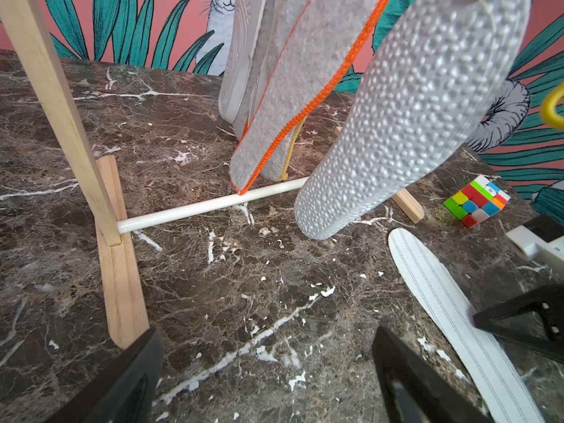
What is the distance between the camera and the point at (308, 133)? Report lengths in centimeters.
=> About 47.0 cm.
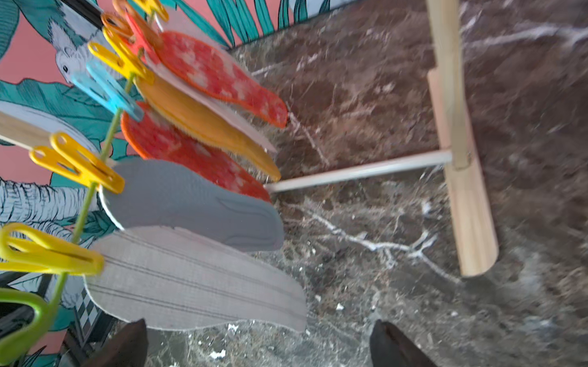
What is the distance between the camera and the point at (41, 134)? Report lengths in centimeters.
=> About 29.9 cm.
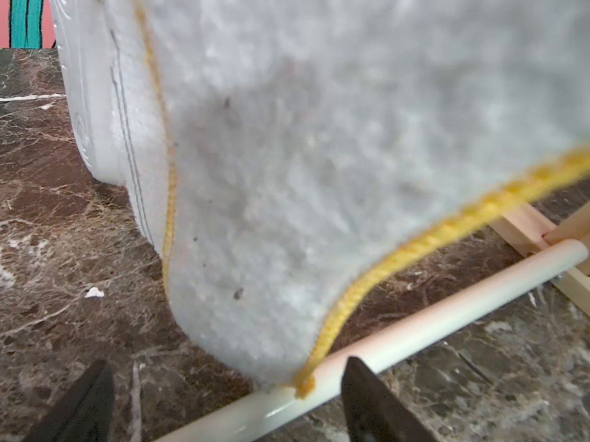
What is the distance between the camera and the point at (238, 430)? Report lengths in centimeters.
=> About 12.2 cm.
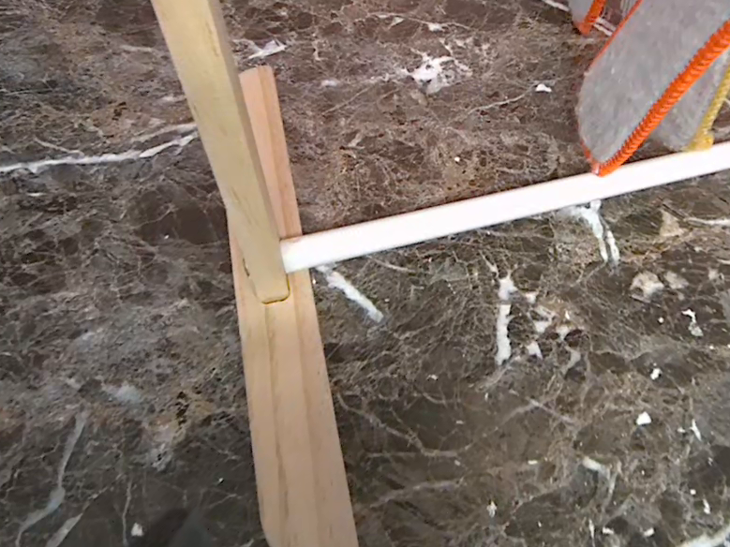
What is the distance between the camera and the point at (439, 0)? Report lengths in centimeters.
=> About 37.2 cm.
